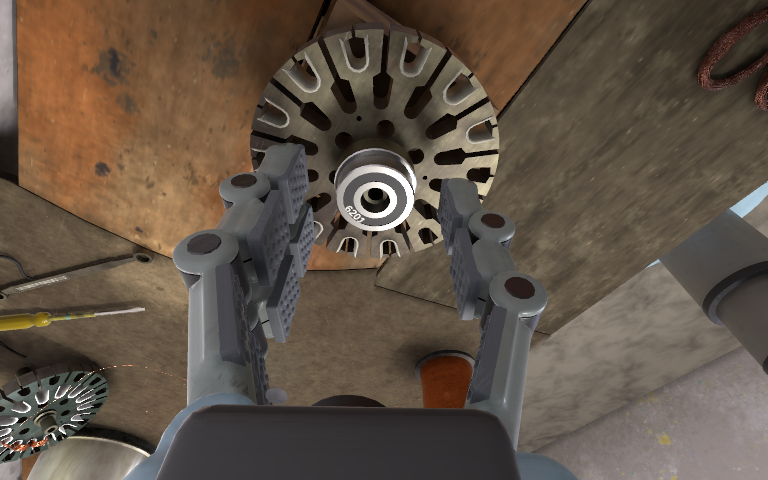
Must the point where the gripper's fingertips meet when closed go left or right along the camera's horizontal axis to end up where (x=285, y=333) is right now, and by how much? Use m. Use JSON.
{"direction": "left", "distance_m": 0.028}

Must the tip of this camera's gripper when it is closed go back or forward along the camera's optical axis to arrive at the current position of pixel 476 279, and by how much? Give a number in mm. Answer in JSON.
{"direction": "back", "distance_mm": 42}

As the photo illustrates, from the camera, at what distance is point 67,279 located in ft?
1.088

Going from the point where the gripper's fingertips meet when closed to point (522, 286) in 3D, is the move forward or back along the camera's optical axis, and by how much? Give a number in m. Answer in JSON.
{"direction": "back", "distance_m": 0.046}

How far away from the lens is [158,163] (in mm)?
268

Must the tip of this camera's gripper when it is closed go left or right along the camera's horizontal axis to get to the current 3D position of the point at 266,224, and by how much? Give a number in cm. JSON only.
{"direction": "left", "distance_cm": 2.8}

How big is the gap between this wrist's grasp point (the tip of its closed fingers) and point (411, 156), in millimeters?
46

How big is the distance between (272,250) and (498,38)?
196 mm

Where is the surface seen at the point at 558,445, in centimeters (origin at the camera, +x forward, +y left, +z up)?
(230.5, -107.7, -126.8)

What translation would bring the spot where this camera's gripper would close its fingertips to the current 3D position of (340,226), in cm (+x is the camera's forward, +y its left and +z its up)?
(5.2, 1.9, -0.6)

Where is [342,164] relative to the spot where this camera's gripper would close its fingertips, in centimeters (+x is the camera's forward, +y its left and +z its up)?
(0.6, 1.3, 1.8)

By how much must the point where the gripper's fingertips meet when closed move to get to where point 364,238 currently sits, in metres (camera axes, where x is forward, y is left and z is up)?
(0.054, 0.007, -0.012)

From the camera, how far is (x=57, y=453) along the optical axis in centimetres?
48.4

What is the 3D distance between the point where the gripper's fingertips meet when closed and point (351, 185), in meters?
0.013

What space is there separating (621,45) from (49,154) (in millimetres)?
384

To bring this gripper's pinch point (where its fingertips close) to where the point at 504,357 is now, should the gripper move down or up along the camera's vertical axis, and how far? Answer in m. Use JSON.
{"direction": "down", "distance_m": 0.039}

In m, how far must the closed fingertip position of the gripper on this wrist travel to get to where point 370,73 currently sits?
0.053

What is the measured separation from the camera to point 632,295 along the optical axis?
4.916 ft

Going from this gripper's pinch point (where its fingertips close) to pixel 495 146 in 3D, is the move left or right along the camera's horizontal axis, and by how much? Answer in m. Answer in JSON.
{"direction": "right", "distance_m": 0.054}

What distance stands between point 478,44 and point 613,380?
2.182m
